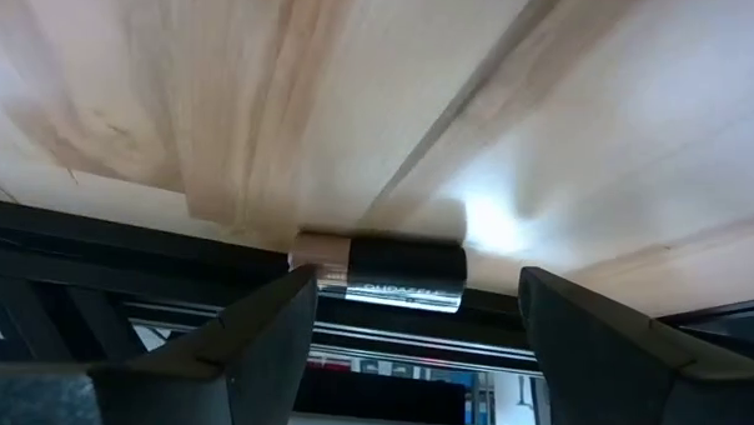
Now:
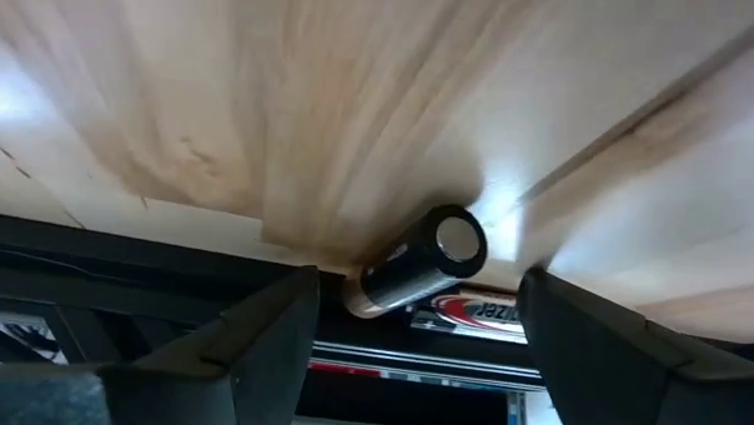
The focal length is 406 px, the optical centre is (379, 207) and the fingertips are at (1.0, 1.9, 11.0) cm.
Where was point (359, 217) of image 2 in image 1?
[269, 190]
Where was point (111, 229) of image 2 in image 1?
[43, 203]
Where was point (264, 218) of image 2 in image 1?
[186, 192]
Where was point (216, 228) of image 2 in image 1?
[145, 202]
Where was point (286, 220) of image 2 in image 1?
[207, 195]
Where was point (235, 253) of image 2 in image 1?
[166, 228]
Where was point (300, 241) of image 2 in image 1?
[224, 217]
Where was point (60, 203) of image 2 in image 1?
out of view
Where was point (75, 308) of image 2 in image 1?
[7, 277]
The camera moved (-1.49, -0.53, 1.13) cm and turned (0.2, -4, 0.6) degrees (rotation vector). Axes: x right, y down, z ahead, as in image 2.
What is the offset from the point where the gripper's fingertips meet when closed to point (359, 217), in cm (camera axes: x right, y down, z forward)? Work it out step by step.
In image 1: (269, 190)
Lens distortion: small
Corrected for the turn = (269, 190) rotated by (-0.2, 4, -0.6) degrees = (299, 193)
Parallax in x = 299 − 359 = -60 px
Pixels from centre = 299 − 379 = -80 px
Depth = (focal length × move right − pixels from centre × move ahead) ÷ parallax = (406 × (-1.49) − (-80) × 1.13) ÷ (-60) = (-604.94 − (-90.4)) ÷ (-60) = -514.54 ÷ (-60) = 8.6 cm
Right of the camera = (x − centre x) × depth ÷ focal length = (359 − 379) × 8.6 ÷ 406 = -0.4 cm
Down from the camera = (y − centre y) × depth ÷ focal length = (217 − 207) × 8.6 ÷ 406 = 0.2 cm
Offset = (right, down, depth) − fingertips = (-0.4, 0.2, 8.6) − (1.0, 1.9, 11.0) = (-1.4, -1.7, -2.4) cm
Would closing now pinch that exact spot? no
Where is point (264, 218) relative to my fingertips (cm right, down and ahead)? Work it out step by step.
In image 1: (186, 192)
Lens distortion: small
Corrected for the turn = (186, 192) rotated by (-0.2, 4, -0.6) degrees = (220, 196)
Parallax in x = 220 − 264 = -44 px
Pixels from centre = 220 − 379 = -159 px
Depth = (focal length × move right − pixels from centre × move ahead) ÷ parallax = (406 × (-1.49) − (-159) × 1.13) ÷ (-44) = (-604.94 − (-179.67)) ÷ (-44) = -425.27 ÷ (-44) = 9.7 cm
Right of the camera = (x − centre x) × depth ÷ focal length = (264 − 379) × 9.7 ÷ 406 = -2.7 cm
Down from the camera = (y − centre y) × depth ÷ focal length = (218 − 207) × 9.7 ÷ 406 = 0.3 cm
Offset = (right, down, depth) − fingertips = (-2.7, 0.3, 9.7) − (1.0, 1.9, 11.0) = (-3.7, -1.6, -1.3) cm
Would closing now pinch that exact spot? no
